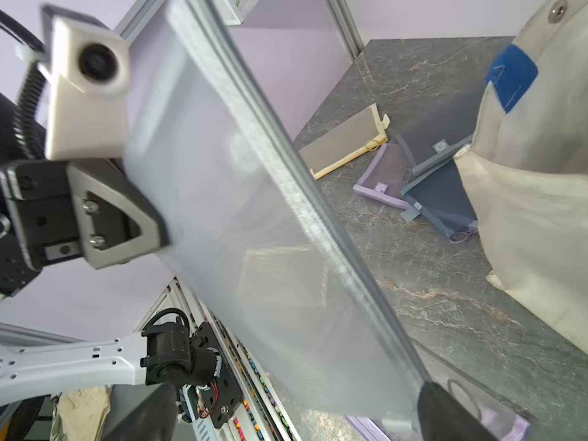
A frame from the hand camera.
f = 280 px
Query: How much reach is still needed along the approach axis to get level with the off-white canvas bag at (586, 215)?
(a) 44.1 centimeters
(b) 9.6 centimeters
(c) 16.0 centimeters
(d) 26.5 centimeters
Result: b
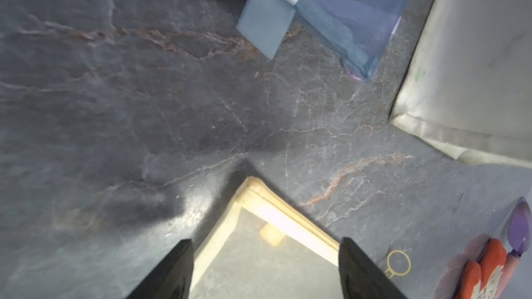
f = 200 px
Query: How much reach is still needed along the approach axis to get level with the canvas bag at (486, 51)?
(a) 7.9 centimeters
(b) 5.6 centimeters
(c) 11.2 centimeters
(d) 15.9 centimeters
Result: a
